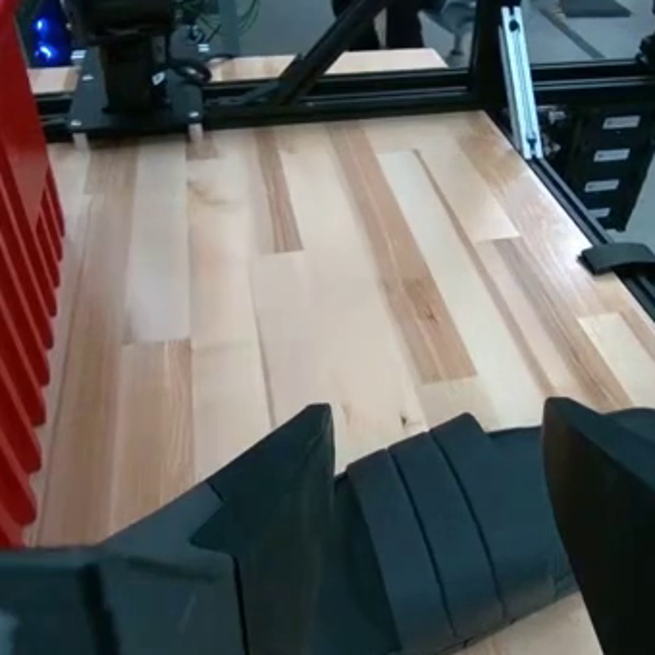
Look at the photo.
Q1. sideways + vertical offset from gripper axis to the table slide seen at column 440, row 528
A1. 12 millimetres to the right / 125 millimetres down

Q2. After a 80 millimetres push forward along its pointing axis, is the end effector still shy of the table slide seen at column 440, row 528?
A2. Yep

